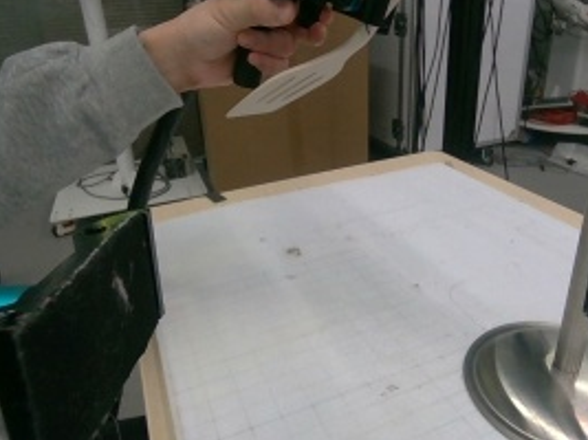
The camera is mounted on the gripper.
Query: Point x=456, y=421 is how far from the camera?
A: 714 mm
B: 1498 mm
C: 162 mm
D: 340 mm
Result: D
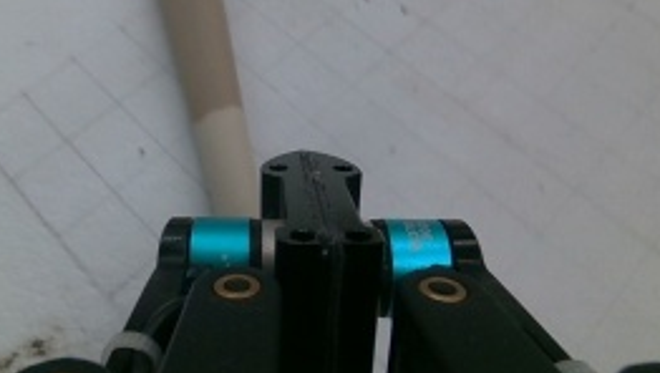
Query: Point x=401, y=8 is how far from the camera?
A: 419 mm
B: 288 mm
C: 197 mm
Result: C
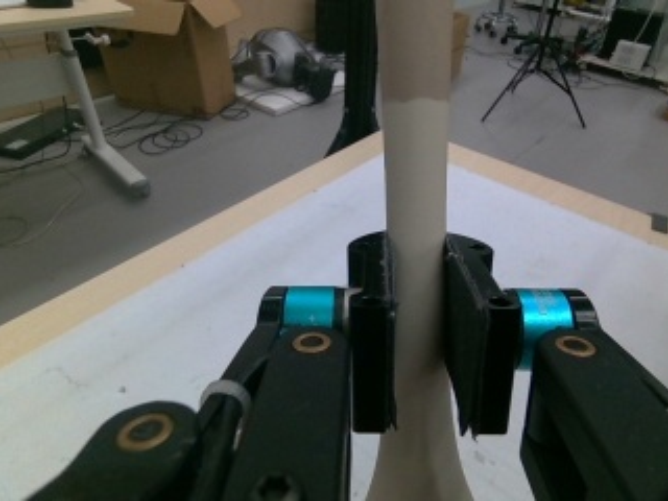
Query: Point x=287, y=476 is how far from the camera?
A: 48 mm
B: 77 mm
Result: A
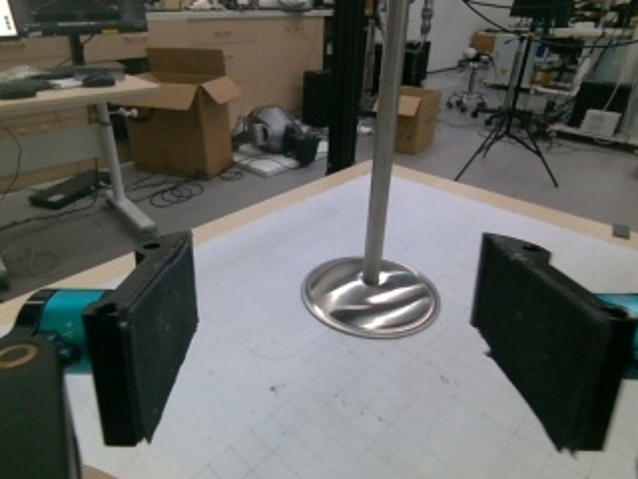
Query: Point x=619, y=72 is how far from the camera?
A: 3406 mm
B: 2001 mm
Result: A
